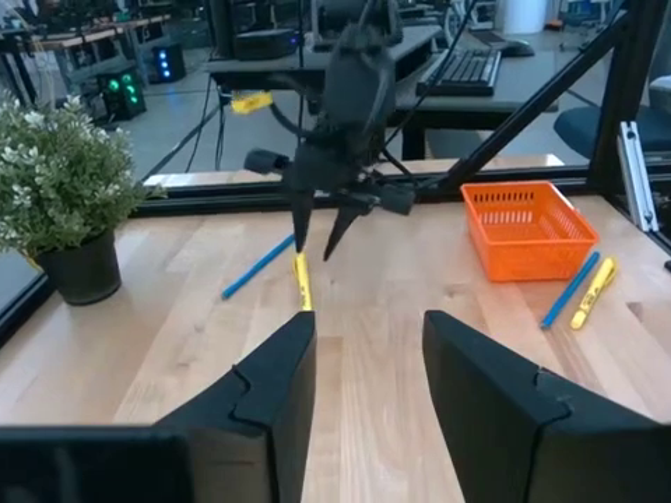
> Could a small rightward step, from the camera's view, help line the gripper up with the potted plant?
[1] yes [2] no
[2]
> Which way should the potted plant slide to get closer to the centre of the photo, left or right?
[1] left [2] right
[2]
